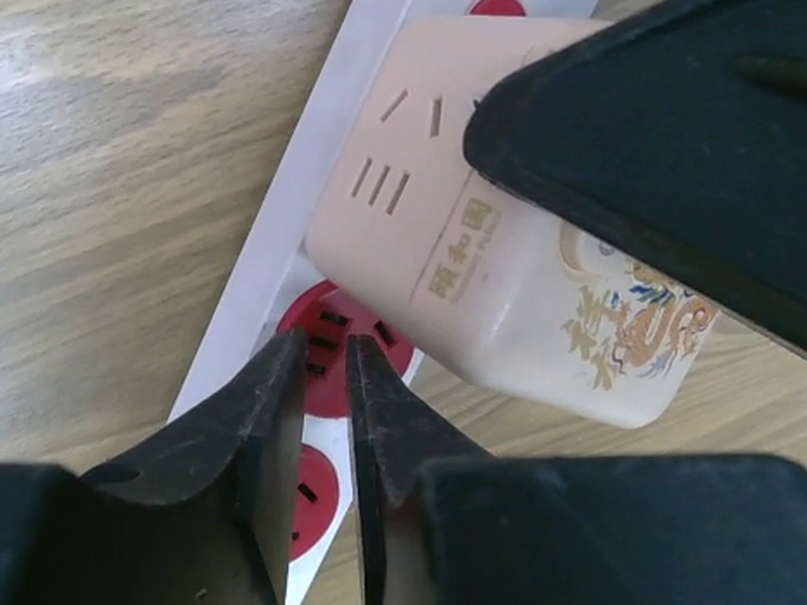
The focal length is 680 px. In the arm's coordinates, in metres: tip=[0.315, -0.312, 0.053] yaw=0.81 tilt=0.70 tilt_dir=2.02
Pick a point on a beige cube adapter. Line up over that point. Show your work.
Beige cube adapter: at (496, 287)
Spot straight below the gripper: (317, 337)
Gap right in the image ≈ 0.011 m
Gap up in the image ≈ 0.027 m
Image right, in the arm's axes = (cos(yaw), sin(yaw)) = (cos(0.81), sin(0.81)) = (0.689, 0.724)
Image up, in the arm's axes = (-sin(yaw), cos(yaw)) = (-0.724, 0.689)
Move = gap right * image right + gap up * image up = 0.011 * (0.689, 0.724) + 0.027 * (-0.724, 0.689) = (-0.012, 0.027) m
New position = tip + move = (0.315, -0.312) + (-0.012, 0.027) = (0.303, -0.285) m
Length of the move = sqrt((-0.012)^2 + 0.027^2) = 0.030 m
Lined up before the move (within 0.02 m)? 0.030 >= 0.02, so no
